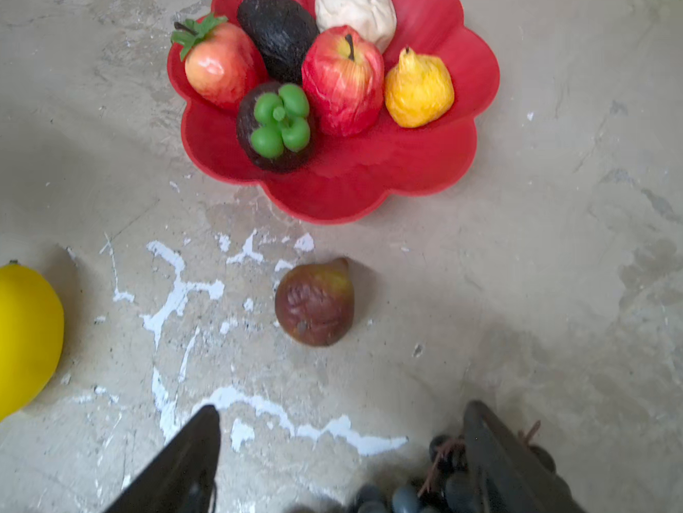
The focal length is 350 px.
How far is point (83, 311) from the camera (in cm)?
25.2
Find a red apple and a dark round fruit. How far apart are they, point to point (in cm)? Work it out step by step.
Red apple: pixel (343, 63), depth ≈ 24.4 cm
Dark round fruit: pixel (408, 505), depth ≈ 18.0 cm
Gap in the image plane ≈ 24.5 cm
Depth gap = 24.4 - 18.0 = 6.4 cm
Total distance = √(gap in the image plane² + depth gap²) = √(24.5² + 6.4²) = 25.3 cm
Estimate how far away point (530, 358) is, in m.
0.245
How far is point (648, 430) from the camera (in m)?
0.230
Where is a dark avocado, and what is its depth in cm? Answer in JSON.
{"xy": [277, 22], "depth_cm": 27.7}
